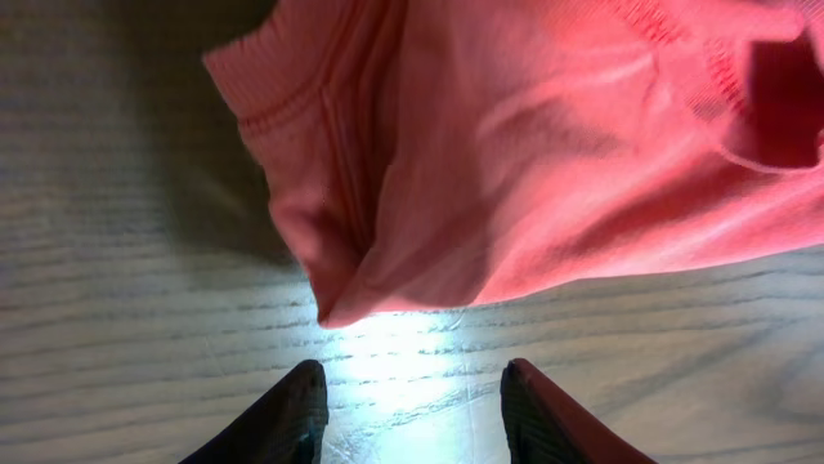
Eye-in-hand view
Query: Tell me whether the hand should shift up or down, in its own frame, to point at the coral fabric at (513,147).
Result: up
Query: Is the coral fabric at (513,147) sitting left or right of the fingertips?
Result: right
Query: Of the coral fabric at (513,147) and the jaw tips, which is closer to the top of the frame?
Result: the coral fabric at (513,147)
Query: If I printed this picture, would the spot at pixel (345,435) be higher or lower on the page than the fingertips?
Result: lower
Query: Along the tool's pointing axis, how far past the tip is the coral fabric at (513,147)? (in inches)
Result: 1.0 in
